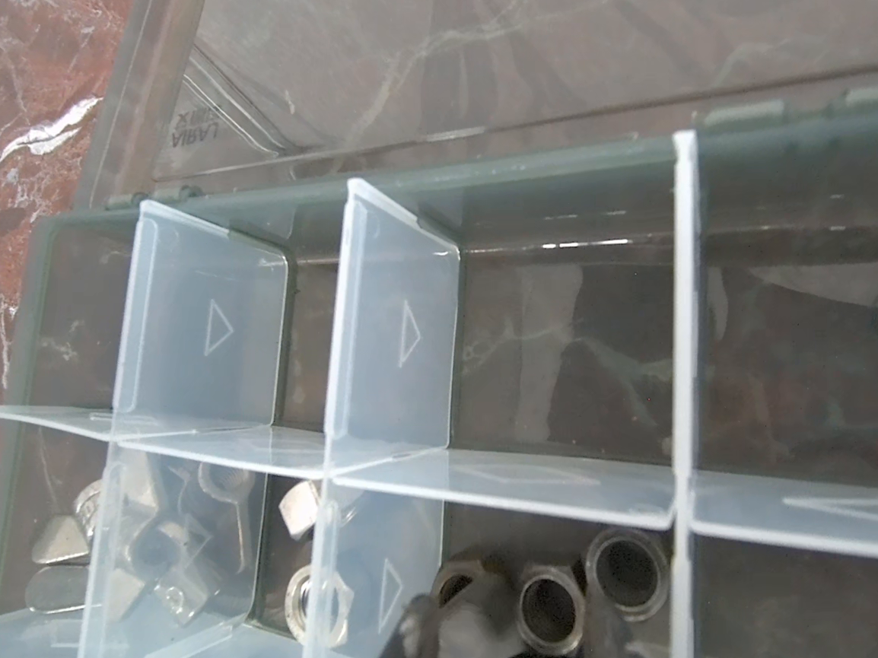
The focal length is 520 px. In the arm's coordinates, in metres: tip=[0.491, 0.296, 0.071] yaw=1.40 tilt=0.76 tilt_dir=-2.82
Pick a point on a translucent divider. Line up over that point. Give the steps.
Translucent divider: pixel (346, 618)
Spot straight below the gripper: (575, 555)
Gap right in the picture: about -0.040 m
Gap up in the picture: about -0.007 m
Picture right, in the arm's axes = (cos(yaw), sin(yaw)) = (cos(1.40), sin(1.40)) = (0.170, 0.985)
Picture up, in the arm's axes = (-sin(yaw), cos(yaw)) = (-0.985, 0.170)
Move = gap right * picture right + gap up * picture up = -0.040 * (0.170, 0.985) + (-0.007) * (-0.985, 0.170) = (0.000, -0.041) m
New position = tip + move = (0.491, 0.296) + (0.000, -0.041) = (0.491, 0.255) m
Distance to move = sqrt(0.000^2 + (-0.041)^2) = 0.041 m
Lined up to begin with (within 0.02 m)? 0.041 >= 0.02, so no
